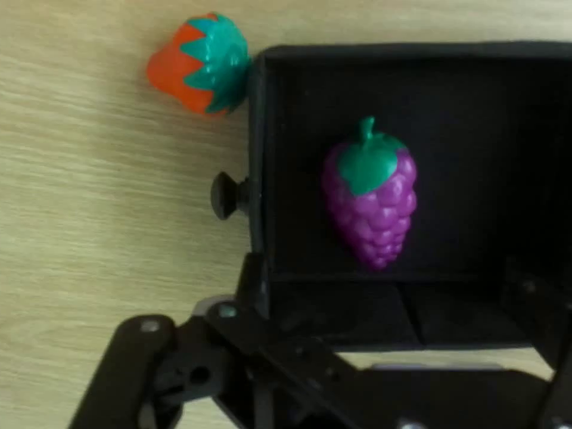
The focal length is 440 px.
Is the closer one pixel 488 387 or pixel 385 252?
pixel 488 387

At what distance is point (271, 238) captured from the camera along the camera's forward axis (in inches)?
10.22

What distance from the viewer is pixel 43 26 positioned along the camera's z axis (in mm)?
222

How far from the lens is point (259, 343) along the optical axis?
3.85 inches

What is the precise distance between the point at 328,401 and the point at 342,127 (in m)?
0.180

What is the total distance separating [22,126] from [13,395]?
0.192m

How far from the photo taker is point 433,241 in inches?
10.36

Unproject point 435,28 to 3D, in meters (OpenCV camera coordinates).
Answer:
(0.076, -0.095, 0.220)

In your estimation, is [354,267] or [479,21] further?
[354,267]

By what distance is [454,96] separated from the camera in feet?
0.758

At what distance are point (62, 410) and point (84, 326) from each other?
0.248ft

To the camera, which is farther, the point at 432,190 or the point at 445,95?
the point at 432,190

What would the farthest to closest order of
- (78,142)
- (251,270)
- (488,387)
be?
(78,142), (251,270), (488,387)

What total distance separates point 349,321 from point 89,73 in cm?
18.7

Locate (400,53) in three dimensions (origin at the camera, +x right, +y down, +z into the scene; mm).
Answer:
(47, -65, 176)

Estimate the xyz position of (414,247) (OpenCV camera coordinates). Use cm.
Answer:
(7.9, 2.0, 26.4)

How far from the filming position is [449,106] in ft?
0.765

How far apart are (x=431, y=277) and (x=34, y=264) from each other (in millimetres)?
242

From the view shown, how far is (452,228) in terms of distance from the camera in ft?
0.853

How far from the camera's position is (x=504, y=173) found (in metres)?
0.246

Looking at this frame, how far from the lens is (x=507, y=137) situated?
0.783 feet

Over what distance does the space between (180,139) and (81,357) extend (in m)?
0.168

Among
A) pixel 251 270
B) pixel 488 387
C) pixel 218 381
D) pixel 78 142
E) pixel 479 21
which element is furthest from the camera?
pixel 78 142
